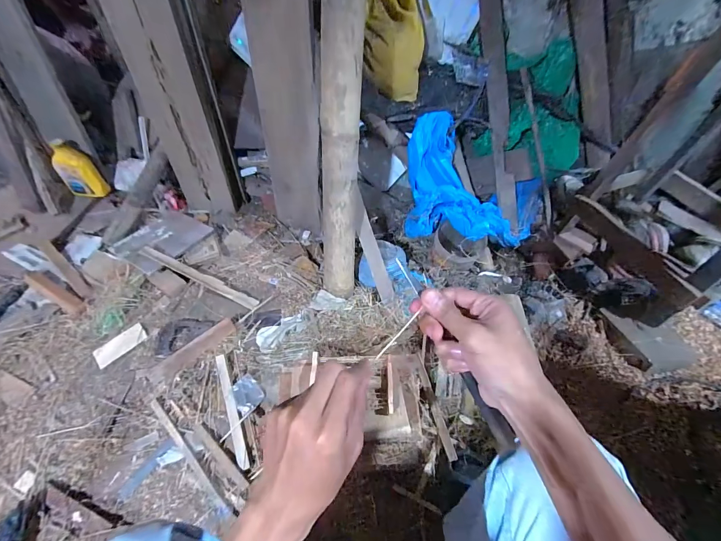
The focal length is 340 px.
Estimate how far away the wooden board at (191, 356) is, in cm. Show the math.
Opposite edges: (150, 381), (234, 323)
Real span ≈ 26.5 cm
Span in the image = √((234 - 150)² + (381 - 323)²) = 102 px
Depth = focal length × real span / span in the image = 340 × 26.5 / 102 = 88.3 cm
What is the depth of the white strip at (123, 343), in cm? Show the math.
Opposite edges: (96, 362), (144, 329)
Real span ≈ 15.7 cm
Span in the image = √((144 - 96)² + (362 - 329)²) = 58 px
Depth = focal length × real span / span in the image = 340 × 15.7 / 58 = 92.0 cm
